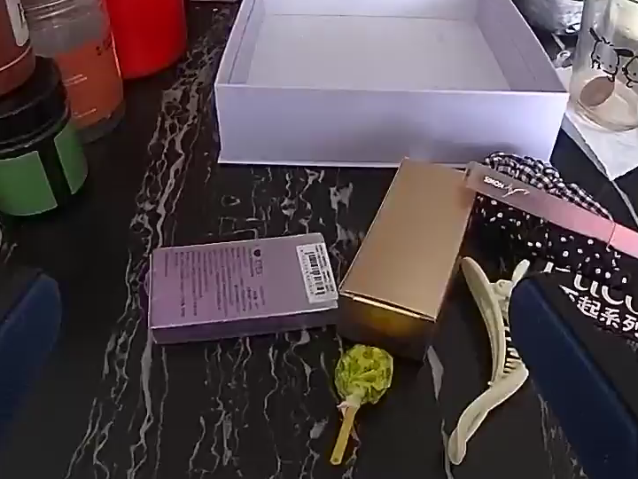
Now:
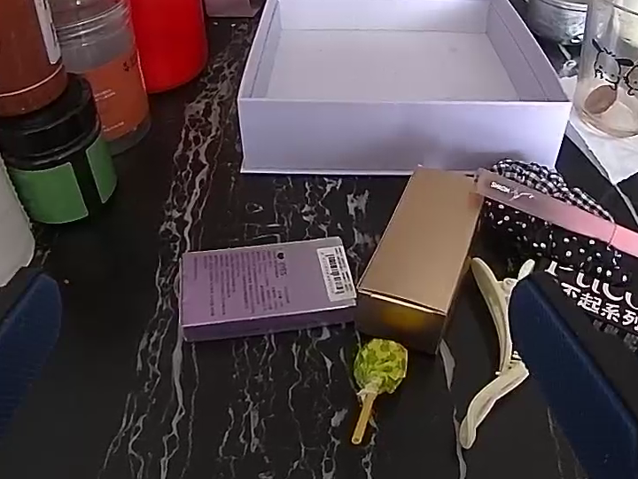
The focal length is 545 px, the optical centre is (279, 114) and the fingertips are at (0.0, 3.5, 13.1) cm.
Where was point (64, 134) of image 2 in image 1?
[30, 120]
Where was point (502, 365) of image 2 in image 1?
[495, 373]
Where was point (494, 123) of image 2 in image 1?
[487, 114]
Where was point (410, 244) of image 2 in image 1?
[396, 242]
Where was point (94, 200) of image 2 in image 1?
[63, 191]
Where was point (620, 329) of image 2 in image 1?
[620, 335]
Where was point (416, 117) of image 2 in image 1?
[404, 106]
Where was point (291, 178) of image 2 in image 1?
[270, 170]
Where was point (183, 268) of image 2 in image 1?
[154, 264]
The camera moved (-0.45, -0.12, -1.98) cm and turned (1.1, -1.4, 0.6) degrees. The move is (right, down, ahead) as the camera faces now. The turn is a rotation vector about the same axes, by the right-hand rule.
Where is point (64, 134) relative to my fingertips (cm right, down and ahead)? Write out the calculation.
In image 1: (30, 120)
Lens distortion: too large to triangulate
Depth ≈ 30.4 cm
Right of the camera ≈ -12.7 cm
Down from the camera ≈ 1.2 cm
From the fingertips = (right, down, depth) - fingertips = (-12.7, 1.2, 30.4) - (0.0, 3.5, 13.1) = (-12.7, -2.3, 17.3) cm
Between the fingers? no
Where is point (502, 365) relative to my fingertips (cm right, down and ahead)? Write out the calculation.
In image 1: (495, 373)
Lens distortion: noticeable, but triangulation still works here
Corrected for the turn = (495, 373) rotated by (-1.1, 1.4, -0.6) degrees = (516, 386)
Shift in y = 386 - 365 = 21 px
Pixels from centre = 386 - 114 = 272 px
Depth = (focal length * move down - pixels from centre * move ahead) / shift = (545 * (-0.12) - 272 * (-1.98)) / 21 = (-65.4 - (-538.56)) / 21 = 473.16 / 21 = 22.5 cm
Right of the camera ≈ 10.7 cm
Down from the camera ≈ 11.9 cm
From the fingertips = (right, down, depth) - fingertips = (10.7, 11.9, 22.5) - (0.0, 3.5, 13.1) = (10.7, 8.4, 9.4) cm
Between the fingers? no
